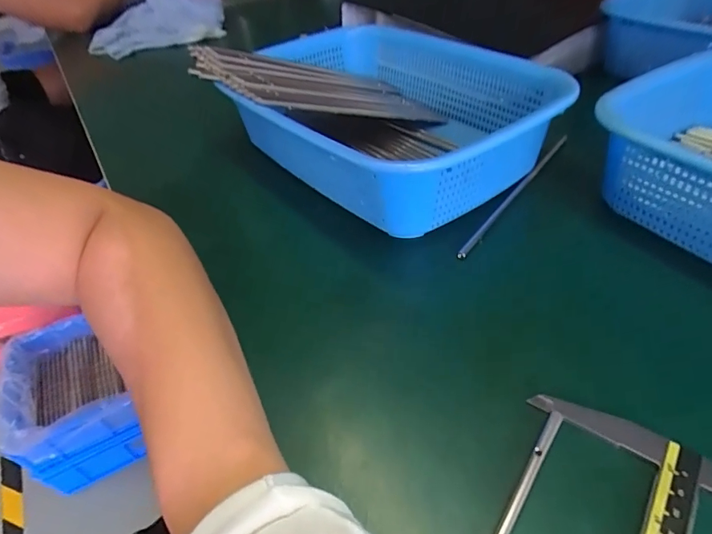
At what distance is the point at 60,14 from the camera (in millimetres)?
691

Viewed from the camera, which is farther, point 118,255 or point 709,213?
point 709,213

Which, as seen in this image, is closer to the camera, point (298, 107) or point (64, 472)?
point (298, 107)

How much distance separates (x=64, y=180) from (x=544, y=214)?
33.2 cm

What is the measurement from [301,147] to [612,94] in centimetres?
22.8

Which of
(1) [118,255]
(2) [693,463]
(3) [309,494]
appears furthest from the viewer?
(1) [118,255]

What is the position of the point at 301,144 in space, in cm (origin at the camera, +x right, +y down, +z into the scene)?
(-3.8, -8.6, 31.9)

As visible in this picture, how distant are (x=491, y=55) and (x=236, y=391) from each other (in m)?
0.333

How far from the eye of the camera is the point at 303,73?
0.406 meters

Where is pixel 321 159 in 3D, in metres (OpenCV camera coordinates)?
(-0.024, -0.074, 0.314)

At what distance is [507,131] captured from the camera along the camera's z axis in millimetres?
289

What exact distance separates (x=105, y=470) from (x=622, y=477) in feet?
3.278

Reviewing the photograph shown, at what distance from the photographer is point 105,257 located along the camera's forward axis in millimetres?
241

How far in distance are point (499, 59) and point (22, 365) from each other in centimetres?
103.4

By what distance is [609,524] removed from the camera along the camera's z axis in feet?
0.612

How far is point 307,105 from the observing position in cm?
36.1

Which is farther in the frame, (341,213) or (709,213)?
(341,213)

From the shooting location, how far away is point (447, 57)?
1.359 feet

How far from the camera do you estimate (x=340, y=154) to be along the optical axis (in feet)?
0.951

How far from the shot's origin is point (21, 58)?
1.210 meters

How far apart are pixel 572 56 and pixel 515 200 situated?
0.799ft

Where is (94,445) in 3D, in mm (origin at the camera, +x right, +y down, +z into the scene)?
(-502, 342, 865)

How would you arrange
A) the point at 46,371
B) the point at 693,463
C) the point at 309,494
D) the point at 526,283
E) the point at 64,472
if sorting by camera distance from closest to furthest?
the point at 309,494 → the point at 693,463 → the point at 526,283 → the point at 64,472 → the point at 46,371
